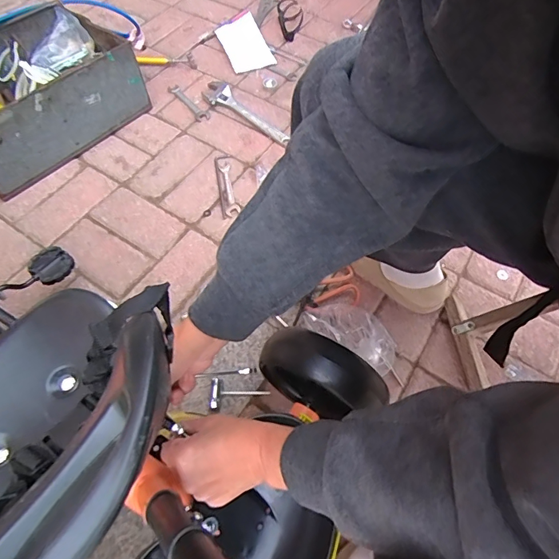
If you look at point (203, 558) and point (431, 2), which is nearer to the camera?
point (431, 2)

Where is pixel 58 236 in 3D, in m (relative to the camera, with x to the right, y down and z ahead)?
(-0.427, -0.086, 0.814)

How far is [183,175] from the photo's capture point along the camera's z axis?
90.1 cm

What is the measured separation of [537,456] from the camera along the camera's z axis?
215mm

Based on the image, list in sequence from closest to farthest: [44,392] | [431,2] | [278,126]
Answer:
[431,2] < [44,392] < [278,126]

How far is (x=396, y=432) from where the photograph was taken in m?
0.313

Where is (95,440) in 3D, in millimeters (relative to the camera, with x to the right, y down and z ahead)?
(-99, 86, 235)

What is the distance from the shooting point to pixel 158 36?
1.093 m

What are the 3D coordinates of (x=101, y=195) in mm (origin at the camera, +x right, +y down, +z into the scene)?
(-368, -177, 864)

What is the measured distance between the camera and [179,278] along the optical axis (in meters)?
0.775

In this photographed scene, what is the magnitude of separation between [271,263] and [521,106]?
22.3 cm

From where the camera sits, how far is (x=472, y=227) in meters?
0.406

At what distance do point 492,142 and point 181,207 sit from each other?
2.192 feet

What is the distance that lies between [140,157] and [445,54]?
811 millimetres

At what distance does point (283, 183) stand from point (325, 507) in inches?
10.36

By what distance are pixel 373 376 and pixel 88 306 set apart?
0.360m

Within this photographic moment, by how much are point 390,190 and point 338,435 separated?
19.2 cm

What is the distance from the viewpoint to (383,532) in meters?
0.305

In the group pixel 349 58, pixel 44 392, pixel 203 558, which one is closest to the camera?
pixel 203 558

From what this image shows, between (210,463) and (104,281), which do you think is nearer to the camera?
(210,463)

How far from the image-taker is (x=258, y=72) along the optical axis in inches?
40.60

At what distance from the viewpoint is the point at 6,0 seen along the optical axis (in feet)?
3.736

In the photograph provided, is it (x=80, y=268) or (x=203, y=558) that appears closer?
(x=203, y=558)
